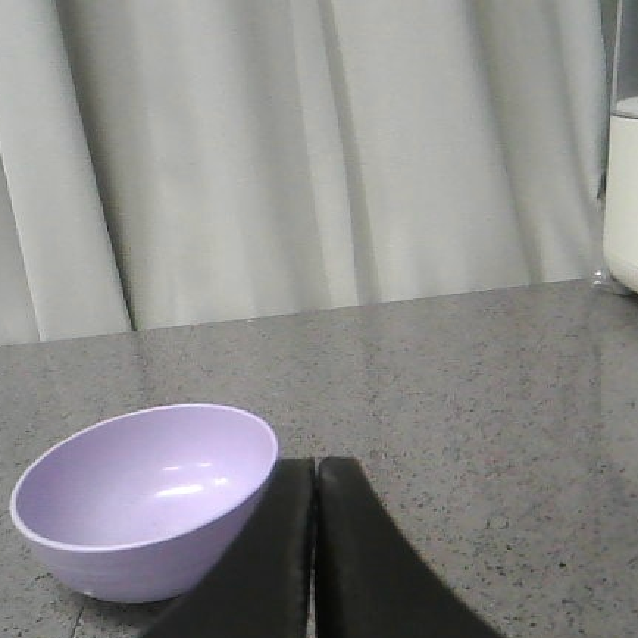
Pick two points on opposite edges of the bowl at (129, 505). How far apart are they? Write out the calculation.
Physical size ~ 12.9 cm
Edges: (60, 580), (224, 406)
Apparent size = sqrt((224 - 60)**2 + (580 - 406)**2) = 239 px
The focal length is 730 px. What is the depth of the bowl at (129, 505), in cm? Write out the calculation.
Depth = focal length * physical size / apparent size = 730 * 12.9 / 239 = 39.4 cm
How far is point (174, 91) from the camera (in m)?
0.704
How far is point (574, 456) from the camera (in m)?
0.444
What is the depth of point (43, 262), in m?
0.729
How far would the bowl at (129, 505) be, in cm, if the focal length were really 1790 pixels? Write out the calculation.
Depth = focal length * physical size / apparent size = 1790 * 12.9 / 239 = 96.6 cm
